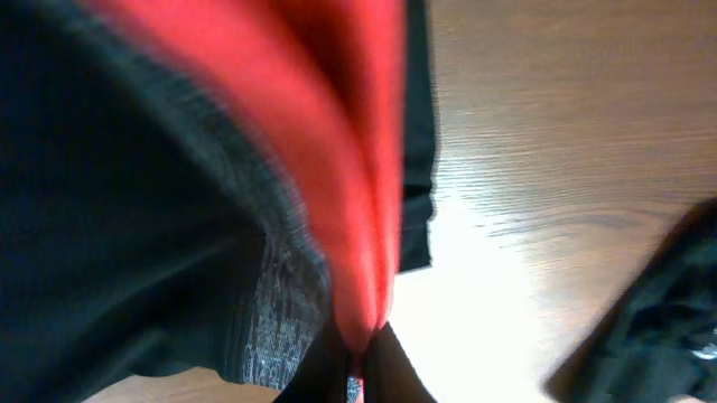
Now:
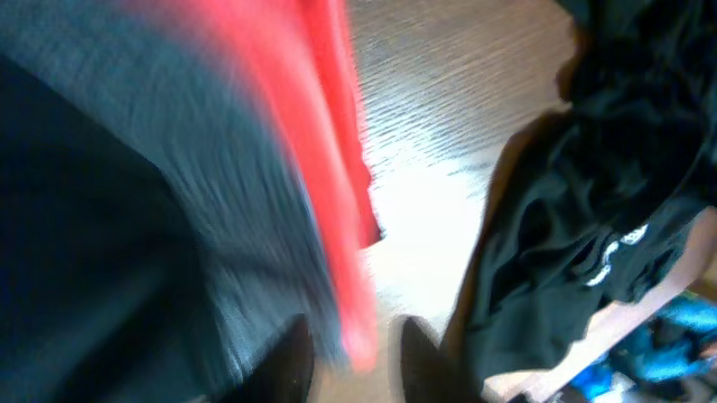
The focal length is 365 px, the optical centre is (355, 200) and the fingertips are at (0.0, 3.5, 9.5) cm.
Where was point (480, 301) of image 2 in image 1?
[617, 331]
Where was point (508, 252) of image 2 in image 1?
[656, 297]
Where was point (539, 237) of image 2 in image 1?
[685, 294]
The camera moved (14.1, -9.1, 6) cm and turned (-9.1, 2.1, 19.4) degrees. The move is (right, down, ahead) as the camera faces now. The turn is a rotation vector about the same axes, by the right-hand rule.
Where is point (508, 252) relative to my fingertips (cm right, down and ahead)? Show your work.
Match in image 1: (656, 297)
Lens distortion: small
Without the rotation = (656, 297) rotated by (9.1, -2.1, -19.4) degrees = (637, 138)
Parallax in x = 637 - 508 = 129 px
Pixels from centre = 637 - 355 = 282 px
Depth = (focal length × move right - pixels from centre × move ahead) / parallax = (365 × 14.1 - 282 × 6) / 129 = (5146.5 - 1692) / 129 = 3454.5 / 129 = 26.8 cm
Right of the camera = (x - centre x) × depth / focal length = (508 - 355) × 26.8 / 365 = 11.2 cm
Down from the camera = (y - centre y) × depth / focal length = (252 - 200) × 26.8 / 365 = 3.8 cm
From the fingertips = (right, down, depth) - fingertips = (11.2, 3.8, 26.8) - (0.0, 3.5, 9.5) = (11.2, 0.3, 17.3) cm
Is that point where the fingertips would close? no
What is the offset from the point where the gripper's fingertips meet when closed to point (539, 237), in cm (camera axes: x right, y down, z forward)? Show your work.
Match in image 1: (685, 294)
Lens distortion: small
Without the rotation = (685, 294) rotated by (9.1, -2.1, -19.4) degrees = (663, 126)
Parallax in x = 663 - 539 = 124 px
Pixels from centre = 663 - 355 = 308 px
Depth = (focal length × move right - pixels from centre × move ahead) / parallax = (365 × 14.1 - 308 × 6) / 124 = (5146.5 - 1848) / 124 = 3298.5 / 124 = 26.6 cm
Right of the camera = (x - centre x) × depth / focal length = (539 - 355) × 26.6 / 365 = 13.4 cm
Down from the camera = (y - centre y) × depth / focal length = (237 - 200) × 26.6 / 365 = 2.7 cm
From the fingertips = (right, down, depth) - fingertips = (13.4, 2.7, 26.6) - (0.0, 3.5, 9.5) = (13.4, -0.8, 17.1) cm
Is that point where the fingertips would close? no
